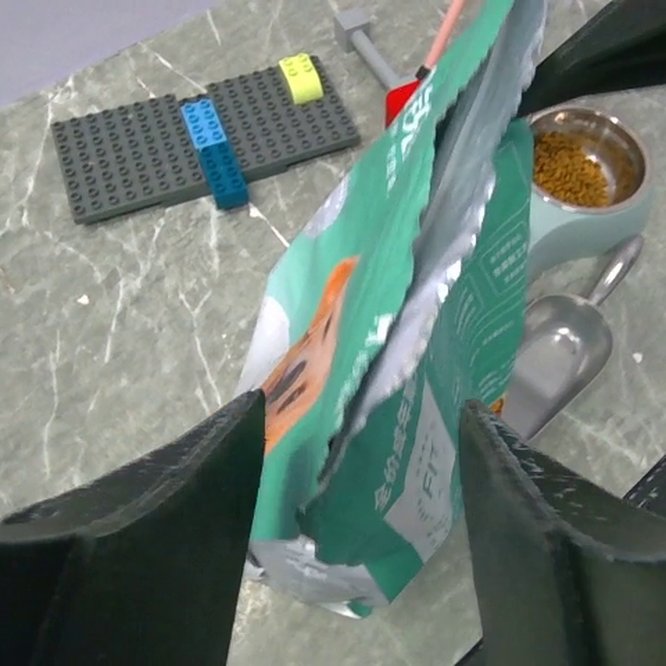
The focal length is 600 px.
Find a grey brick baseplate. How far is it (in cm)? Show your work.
Location: (125, 149)
Endpoints: (63, 176), (343, 104)
Span in pixels = sqrt((343 - 63)**2 + (176 - 104)**2) = 289 px
Physical span ~ 28.4 cm
Distance from the camera = focal length * physical span / span in pixels = 600 * 28.4 / 289 = 59.0 cm
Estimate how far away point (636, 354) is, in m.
0.537
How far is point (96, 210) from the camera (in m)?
0.561
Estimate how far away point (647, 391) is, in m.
0.522
